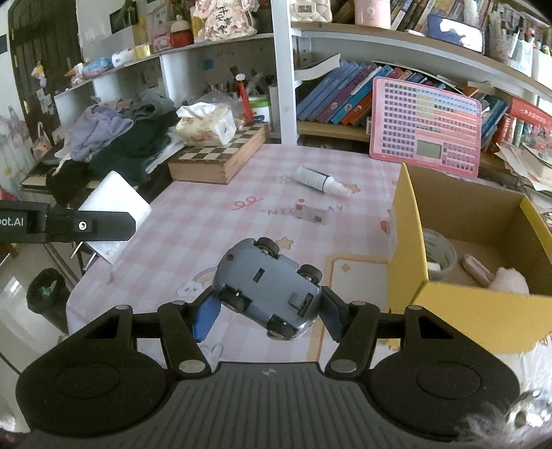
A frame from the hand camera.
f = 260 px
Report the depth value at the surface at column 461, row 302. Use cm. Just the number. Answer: 16.5
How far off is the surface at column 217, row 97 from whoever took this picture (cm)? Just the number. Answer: 67.3
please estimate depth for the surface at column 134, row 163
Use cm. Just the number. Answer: 52.0
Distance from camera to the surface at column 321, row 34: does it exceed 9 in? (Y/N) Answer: Y.
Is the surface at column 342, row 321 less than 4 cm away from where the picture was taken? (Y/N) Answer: N.
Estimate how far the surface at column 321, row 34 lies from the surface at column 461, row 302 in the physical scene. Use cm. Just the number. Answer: 70.4
